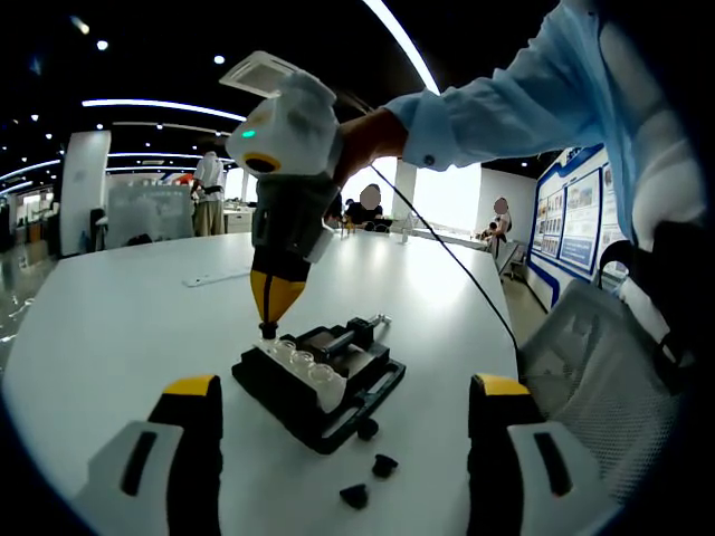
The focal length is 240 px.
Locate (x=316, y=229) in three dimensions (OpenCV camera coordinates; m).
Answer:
(-0.029, -0.033, 0.181)

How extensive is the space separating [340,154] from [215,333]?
0.911ft

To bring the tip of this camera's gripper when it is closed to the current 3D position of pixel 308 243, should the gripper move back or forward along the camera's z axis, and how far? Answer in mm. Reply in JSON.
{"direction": "forward", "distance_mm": 67}

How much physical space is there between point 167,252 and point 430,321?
83.1 cm

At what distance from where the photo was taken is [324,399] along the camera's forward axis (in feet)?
0.535

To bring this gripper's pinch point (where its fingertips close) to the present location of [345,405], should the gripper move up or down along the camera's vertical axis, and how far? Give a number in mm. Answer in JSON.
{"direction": "down", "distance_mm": 64}

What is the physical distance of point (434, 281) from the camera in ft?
2.165

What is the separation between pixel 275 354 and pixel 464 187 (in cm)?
555.1

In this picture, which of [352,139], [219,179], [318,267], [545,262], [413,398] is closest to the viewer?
[352,139]

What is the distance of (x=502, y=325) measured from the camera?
0.397 metres

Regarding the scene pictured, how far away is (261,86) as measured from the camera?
2058mm

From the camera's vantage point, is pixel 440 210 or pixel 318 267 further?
pixel 440 210

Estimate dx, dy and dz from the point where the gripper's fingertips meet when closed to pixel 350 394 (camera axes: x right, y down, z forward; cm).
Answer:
(-0.7, 5.6, 8.3)

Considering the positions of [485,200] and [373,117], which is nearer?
[373,117]

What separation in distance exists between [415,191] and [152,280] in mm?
5500

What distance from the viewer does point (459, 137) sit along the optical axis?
179 mm

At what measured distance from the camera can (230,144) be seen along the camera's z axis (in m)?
0.129

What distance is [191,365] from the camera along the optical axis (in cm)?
20.7

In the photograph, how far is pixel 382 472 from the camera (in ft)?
0.420

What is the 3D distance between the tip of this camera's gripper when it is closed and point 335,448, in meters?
0.091

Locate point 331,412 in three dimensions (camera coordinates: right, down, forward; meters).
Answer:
(-0.019, 0.119, 0.172)

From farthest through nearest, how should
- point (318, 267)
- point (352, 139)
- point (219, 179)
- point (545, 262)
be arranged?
point (545, 262)
point (219, 179)
point (318, 267)
point (352, 139)

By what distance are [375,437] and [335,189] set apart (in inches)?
8.32

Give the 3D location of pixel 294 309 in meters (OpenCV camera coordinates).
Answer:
(-0.101, 0.065, 0.390)

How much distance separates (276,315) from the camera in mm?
202

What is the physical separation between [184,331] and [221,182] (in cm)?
283.5
